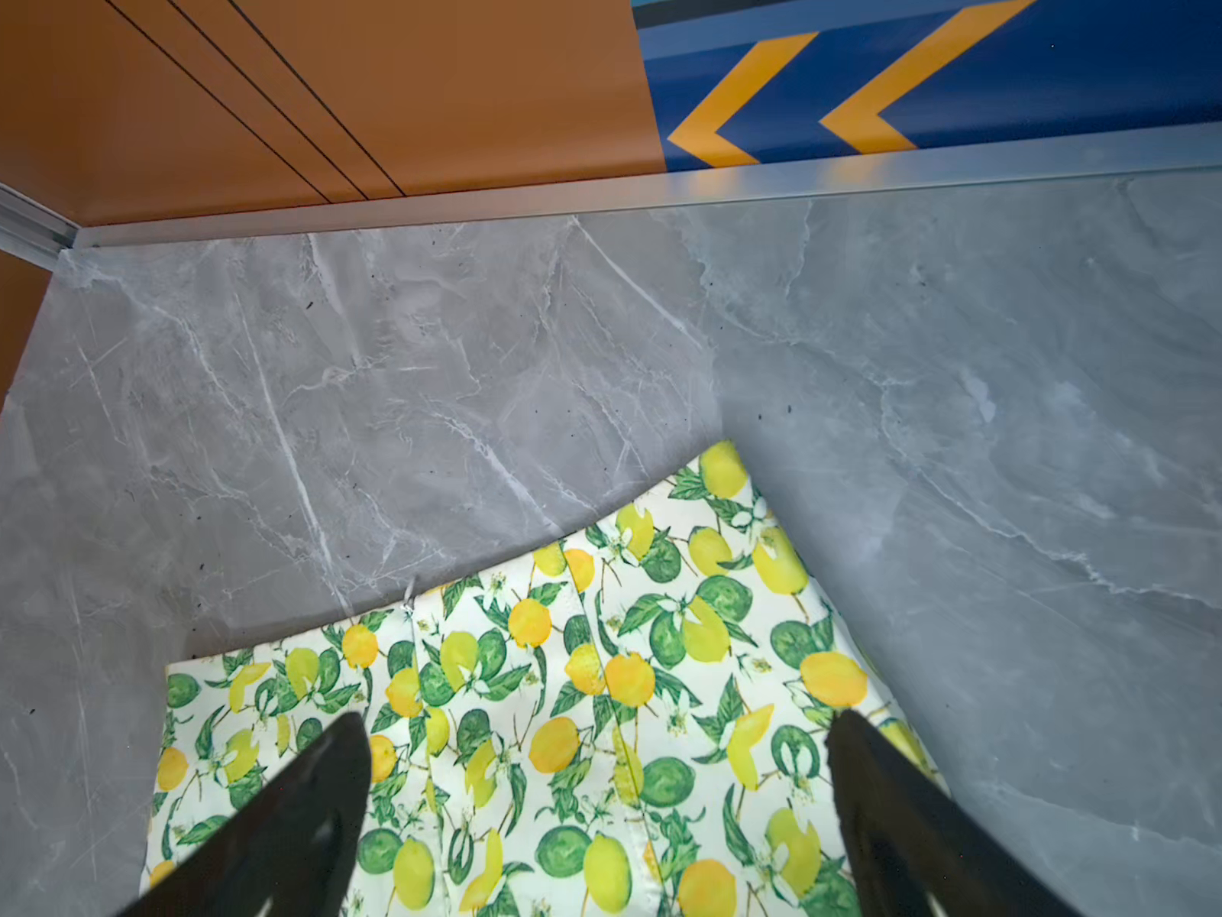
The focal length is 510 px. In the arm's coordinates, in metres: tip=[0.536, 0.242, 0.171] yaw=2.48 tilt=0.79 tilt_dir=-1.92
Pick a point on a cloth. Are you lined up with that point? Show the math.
Cloth: pixel (596, 698)
Where the gripper would land if lowered vertically: (698, 665)
Error right in the picture ≈ -0.047 m
Error up in the picture ≈ -0.015 m
Picture right, in the arm's axes = (cos(yaw), sin(yaw)) = (cos(2.48), sin(2.48)) = (-0.789, 0.614)
Picture up, in the arm's axes = (-sin(yaw), cos(yaw)) = (-0.614, -0.789)
Move = error right * picture right + error up * picture up = -0.047 * (-0.789, 0.614) + (-0.015) * (-0.614, -0.789) = (0.046, -0.017) m
Target = tip + move = (0.536, 0.242) + (0.046, -0.017) = (0.582, 0.225) m
Length of the move = sqrt(0.046^2 + (-0.017)^2) = 0.049 m
Lined up (within 0.02 m)? 0.049 >= 0.02, so no
